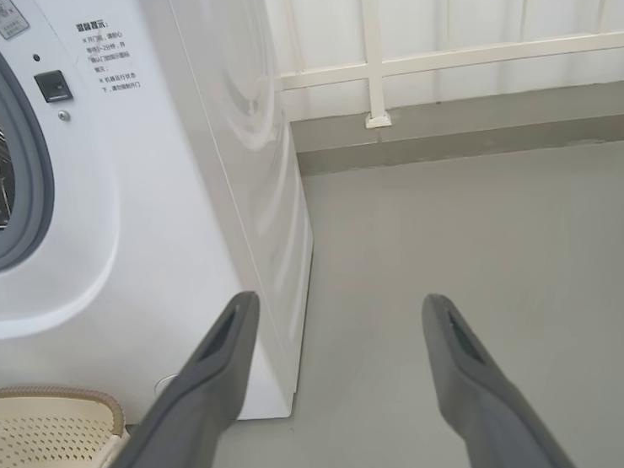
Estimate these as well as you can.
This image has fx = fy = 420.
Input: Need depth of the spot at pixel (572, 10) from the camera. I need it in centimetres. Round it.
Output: 94
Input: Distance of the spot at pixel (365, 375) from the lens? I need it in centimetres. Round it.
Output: 58
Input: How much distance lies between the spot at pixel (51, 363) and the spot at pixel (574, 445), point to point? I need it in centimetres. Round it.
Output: 61
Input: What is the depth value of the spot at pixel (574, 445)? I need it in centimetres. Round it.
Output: 45
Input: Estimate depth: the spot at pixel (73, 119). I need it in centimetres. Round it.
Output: 33
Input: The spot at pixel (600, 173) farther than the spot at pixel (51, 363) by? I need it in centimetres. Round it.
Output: 37
